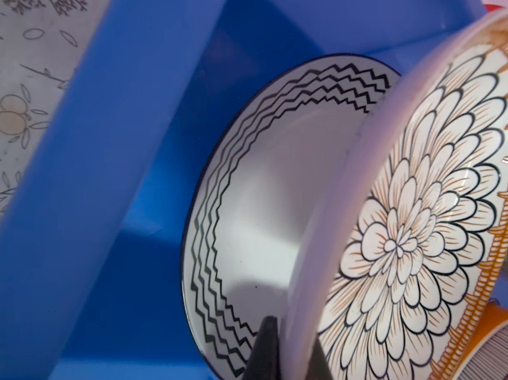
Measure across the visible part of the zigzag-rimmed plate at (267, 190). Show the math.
True size ≈ 15.3 cm
Opposite edges: (195, 343), (334, 55)
Apparent size = √((334 - 195)² + (343 - 55)²) = 320 px
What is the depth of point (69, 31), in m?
0.129
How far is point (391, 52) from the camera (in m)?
0.163
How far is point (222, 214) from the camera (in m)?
0.157
